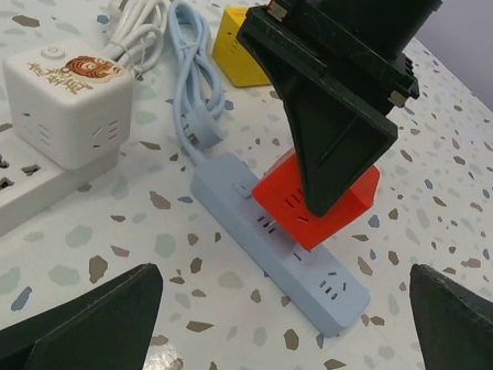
> Looking at this photo, which side of the white cube socket @ <64, 104> holds the red cube plug @ <284, 204>, left or right?
Options: left | right
right
> With the gripper at the image centre, which of its sides is more likely to bump the light blue power strip @ <328, 291>, left or right?
Options: left | right
right
> An arm moving in from the image's left side grabs the first object it reaches horizontally. Which is it, the light blue power strip @ <328, 291> or the white power strip @ <3, 177>?
Options: the white power strip | the light blue power strip
the white power strip
> To stop the red cube plug @ <284, 204> from being pushed sideways into the white power strip @ <3, 177>, which side of the red cube plug @ <284, 204> should a stopper go on, left or right, as the camera sees it?
Options: right | left
left
> Which side of the photo, top or bottom, should a crop start from so that the red cube plug @ <284, 204> disappears before the white cube socket @ <64, 104>?
Options: top | bottom
bottom
